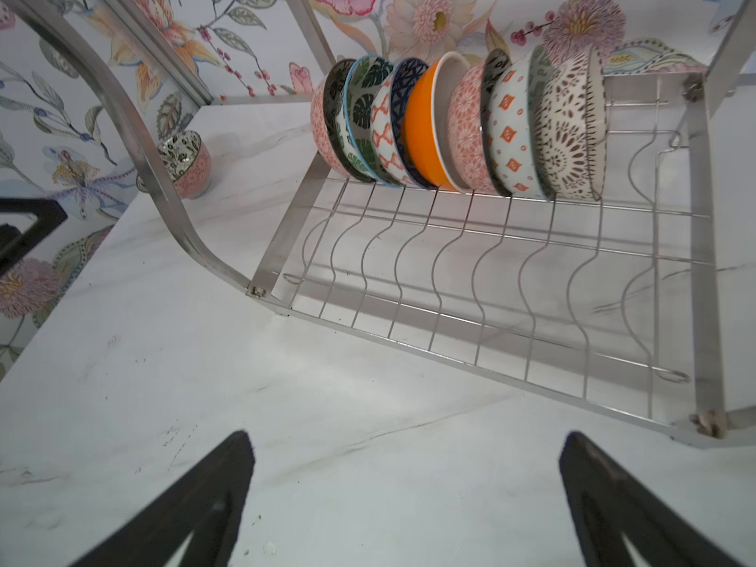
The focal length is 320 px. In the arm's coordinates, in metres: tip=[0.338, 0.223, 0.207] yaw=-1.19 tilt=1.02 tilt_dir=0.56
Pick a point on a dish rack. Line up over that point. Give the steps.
Dish rack: at (536, 294)
Going straight down, the gripper lands at: (467, 457)
Error right in the picture: about 0.078 m
Error up in the picture: about 0.125 m
Picture right, in the arm's axes = (cos(yaw), sin(yaw)) = (cos(-1.19), sin(-1.19)) = (0.372, -0.928)
Picture up, in the arm's axes = (-sin(yaw), cos(yaw)) = (0.928, 0.372)
Move = error right * picture right + error up * picture up = 0.078 * (0.372, -0.928) + 0.125 * (0.928, 0.372) = (0.145, -0.026) m
Goal = tip + move = (0.338, 0.223) + (0.145, -0.026) = (0.483, 0.197) m
Distance to move = sqrt(0.145^2 + (-0.026)^2) = 0.147 m
Lined up already (within 0.02 m)? 0.147 >= 0.02, so no
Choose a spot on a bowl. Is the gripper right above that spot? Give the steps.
Bowl: at (520, 85)
Going straight down, the gripper lands at: (467, 457)
Error right in the picture: about 0.076 m
Error up in the picture: about 0.219 m
Picture right, in the arm's axes = (cos(yaw), sin(yaw)) = (cos(-1.19), sin(-1.19)) = (0.372, -0.928)
Picture up, in the arm's axes = (-sin(yaw), cos(yaw)) = (0.928, 0.372)
Move = error right * picture right + error up * picture up = 0.076 * (0.372, -0.928) + 0.219 * (0.928, 0.372) = (0.232, 0.011) m
Goal = tip + move = (0.338, 0.223) + (0.232, 0.011) = (0.570, 0.234) m
Distance to move = sqrt(0.232^2 + 0.011^2) = 0.232 m
Lined up (within 0.02 m)? 0.232 >= 0.02, so no
